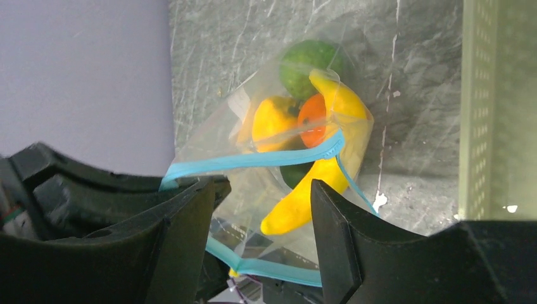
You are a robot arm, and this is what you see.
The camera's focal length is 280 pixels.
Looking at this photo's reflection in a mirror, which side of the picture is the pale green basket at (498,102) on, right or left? left
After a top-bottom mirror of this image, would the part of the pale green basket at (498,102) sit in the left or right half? right
